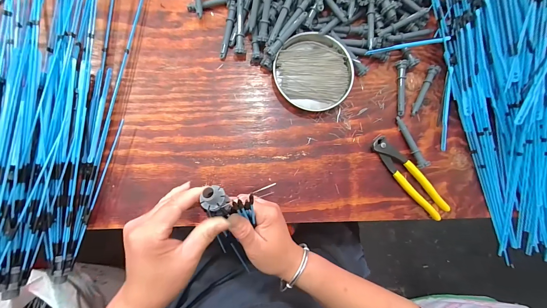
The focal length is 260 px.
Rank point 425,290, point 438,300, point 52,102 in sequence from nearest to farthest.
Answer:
point 52,102, point 438,300, point 425,290

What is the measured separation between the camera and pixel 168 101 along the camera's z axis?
0.412 meters

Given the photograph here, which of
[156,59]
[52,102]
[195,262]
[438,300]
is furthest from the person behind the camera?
[438,300]

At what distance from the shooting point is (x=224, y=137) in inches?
16.35

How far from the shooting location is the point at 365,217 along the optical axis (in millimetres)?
422

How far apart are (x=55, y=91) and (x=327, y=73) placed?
15.64 inches

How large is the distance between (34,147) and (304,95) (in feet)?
1.248

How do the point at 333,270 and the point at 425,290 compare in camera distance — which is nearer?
the point at 333,270

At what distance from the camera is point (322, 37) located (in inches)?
17.19

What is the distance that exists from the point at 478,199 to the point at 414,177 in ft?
0.414

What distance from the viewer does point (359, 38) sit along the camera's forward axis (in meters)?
0.459

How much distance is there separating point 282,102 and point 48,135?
330mm

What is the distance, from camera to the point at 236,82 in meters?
0.429

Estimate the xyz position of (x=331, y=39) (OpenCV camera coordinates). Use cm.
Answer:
(9.9, -19.5, 43.8)

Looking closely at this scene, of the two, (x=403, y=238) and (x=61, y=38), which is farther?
(x=403, y=238)

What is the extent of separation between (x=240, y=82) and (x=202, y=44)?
0.293 feet

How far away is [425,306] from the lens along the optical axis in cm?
101.3

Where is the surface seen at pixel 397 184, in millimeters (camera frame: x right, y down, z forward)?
(211, 52, 436)

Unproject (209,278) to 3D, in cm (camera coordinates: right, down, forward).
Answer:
(-12.4, 24.3, 50.0)

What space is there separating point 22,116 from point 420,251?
1437 mm

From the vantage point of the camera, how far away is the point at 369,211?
0.427 metres

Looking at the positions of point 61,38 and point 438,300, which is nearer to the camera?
point 61,38

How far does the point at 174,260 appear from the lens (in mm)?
228
